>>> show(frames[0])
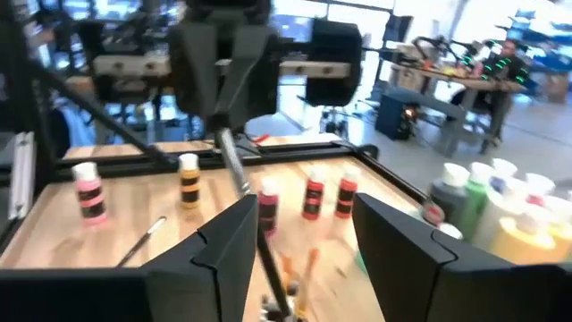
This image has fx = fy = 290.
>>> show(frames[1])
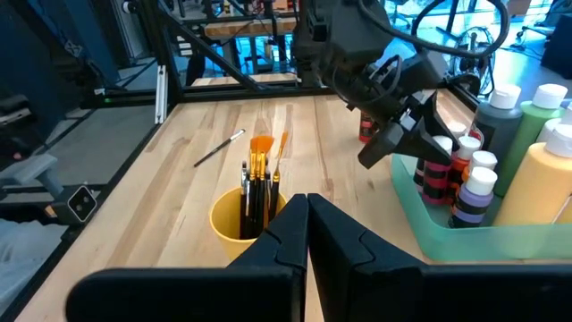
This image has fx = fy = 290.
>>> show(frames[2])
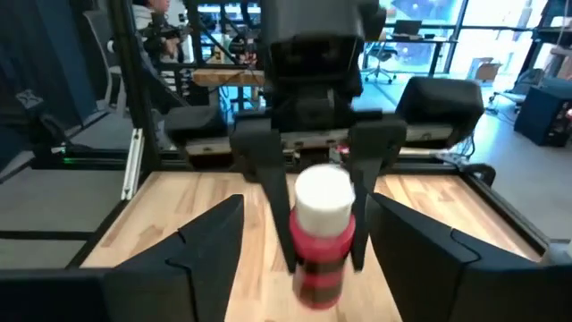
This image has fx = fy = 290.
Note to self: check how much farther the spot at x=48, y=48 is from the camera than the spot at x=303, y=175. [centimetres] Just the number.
246.6

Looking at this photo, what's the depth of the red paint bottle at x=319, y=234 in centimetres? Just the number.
13.1

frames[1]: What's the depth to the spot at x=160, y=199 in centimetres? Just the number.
47.5

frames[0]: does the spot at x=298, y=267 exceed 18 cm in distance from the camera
Yes.

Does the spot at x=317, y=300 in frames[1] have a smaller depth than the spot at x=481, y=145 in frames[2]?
Yes.

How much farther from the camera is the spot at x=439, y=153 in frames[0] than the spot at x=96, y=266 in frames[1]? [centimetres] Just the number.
288.4

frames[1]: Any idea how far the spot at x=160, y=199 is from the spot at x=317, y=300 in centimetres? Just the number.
30.0

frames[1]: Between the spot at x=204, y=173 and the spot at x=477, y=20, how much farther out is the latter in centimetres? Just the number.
360.0

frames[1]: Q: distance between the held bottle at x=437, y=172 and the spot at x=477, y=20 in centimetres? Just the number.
497.7

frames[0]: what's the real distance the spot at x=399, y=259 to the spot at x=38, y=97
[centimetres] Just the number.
64.0

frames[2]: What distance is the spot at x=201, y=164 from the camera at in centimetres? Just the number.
20.7

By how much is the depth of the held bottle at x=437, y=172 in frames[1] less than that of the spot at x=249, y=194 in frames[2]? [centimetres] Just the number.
22.1

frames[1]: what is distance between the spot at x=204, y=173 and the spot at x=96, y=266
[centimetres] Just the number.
21.6

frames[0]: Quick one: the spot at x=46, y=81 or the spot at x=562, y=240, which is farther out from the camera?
spot at x=46, y=81

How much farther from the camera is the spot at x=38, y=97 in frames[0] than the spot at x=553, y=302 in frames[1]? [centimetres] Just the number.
46.6

